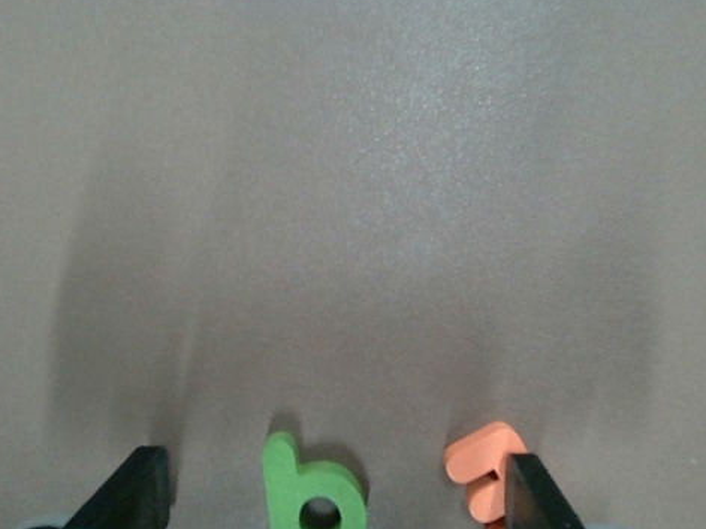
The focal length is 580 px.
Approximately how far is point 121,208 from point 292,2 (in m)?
0.07

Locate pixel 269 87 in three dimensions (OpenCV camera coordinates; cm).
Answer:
(-2.2, -4.7, 15.3)

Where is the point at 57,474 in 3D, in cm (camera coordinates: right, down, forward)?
(-7.7, 5.5, 15.4)

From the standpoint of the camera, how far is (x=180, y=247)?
0.15 m

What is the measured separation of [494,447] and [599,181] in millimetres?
75

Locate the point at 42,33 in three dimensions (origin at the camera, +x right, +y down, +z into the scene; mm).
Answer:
(-81, -61, 154)

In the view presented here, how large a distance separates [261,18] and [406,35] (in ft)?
0.13

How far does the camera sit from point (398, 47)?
0.15 meters

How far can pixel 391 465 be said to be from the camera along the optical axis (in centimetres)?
15.2

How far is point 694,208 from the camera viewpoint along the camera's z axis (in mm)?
150

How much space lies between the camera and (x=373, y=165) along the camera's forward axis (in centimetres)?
15.2

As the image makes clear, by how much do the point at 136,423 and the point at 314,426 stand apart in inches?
1.83

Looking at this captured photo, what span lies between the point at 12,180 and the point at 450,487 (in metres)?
0.14

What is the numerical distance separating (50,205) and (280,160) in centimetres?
6.1

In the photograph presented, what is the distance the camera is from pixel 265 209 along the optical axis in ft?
0.50

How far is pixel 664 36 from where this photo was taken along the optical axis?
15.1cm

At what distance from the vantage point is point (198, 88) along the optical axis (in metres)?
0.15

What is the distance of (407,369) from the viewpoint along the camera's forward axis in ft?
0.50
